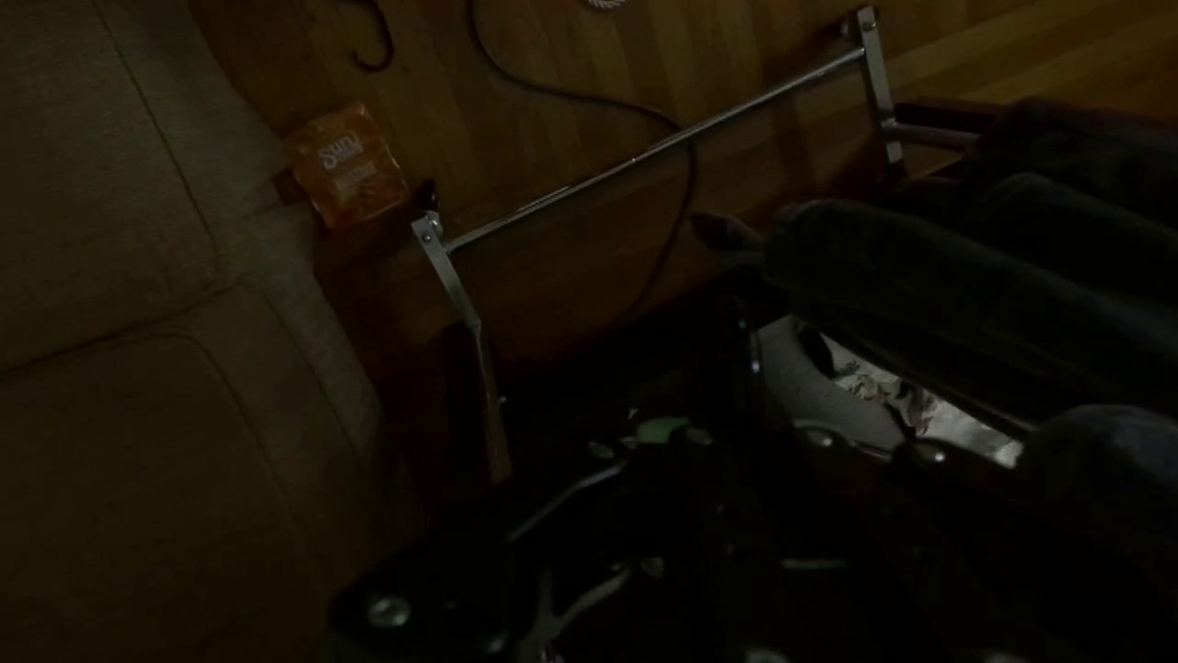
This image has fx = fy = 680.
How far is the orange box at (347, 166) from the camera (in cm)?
99.0
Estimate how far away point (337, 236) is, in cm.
103.0
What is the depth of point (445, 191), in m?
1.043
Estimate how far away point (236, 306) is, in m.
0.641
